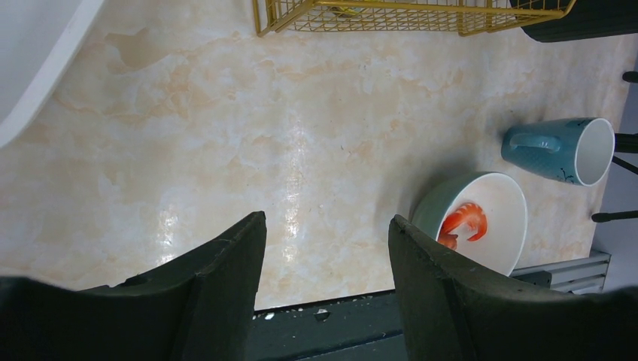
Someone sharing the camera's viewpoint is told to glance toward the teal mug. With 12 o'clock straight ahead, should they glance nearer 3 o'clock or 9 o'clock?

3 o'clock

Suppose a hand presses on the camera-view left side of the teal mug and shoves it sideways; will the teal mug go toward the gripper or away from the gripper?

away from the gripper

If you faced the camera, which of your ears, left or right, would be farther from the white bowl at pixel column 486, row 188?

right

